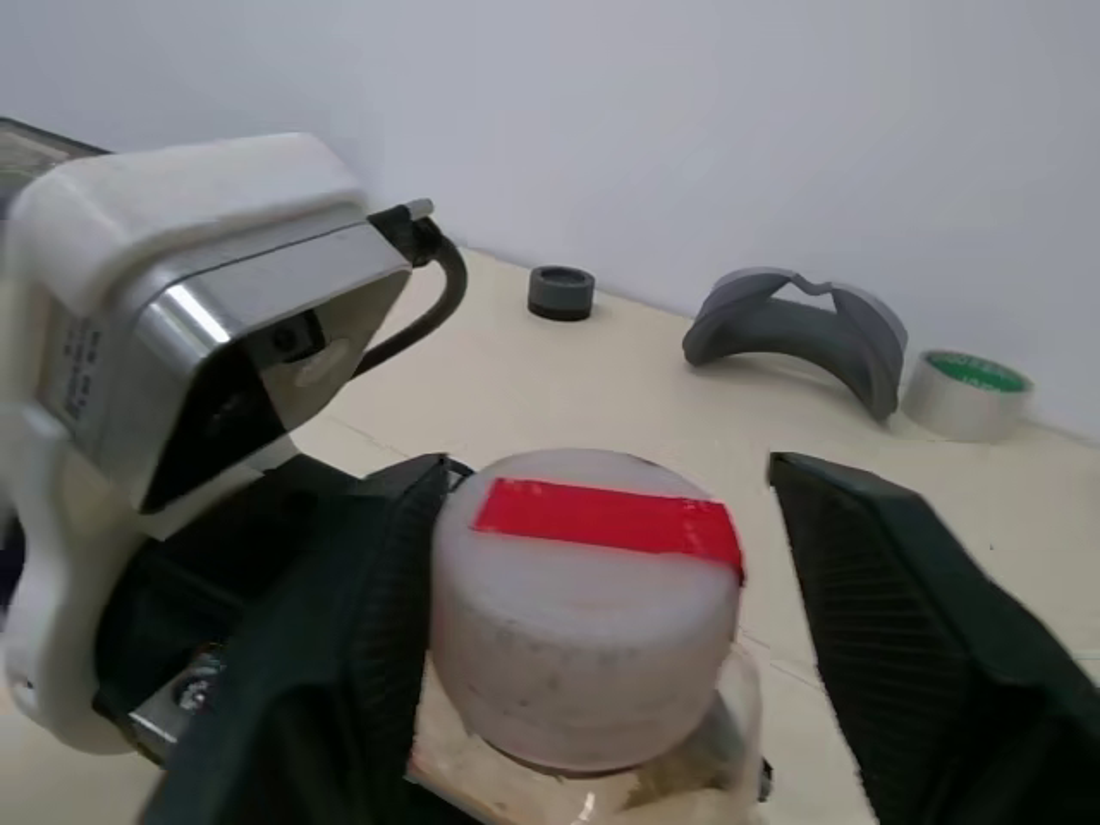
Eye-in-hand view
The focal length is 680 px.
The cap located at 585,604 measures 4cm across.
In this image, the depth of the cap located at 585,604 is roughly 8cm.
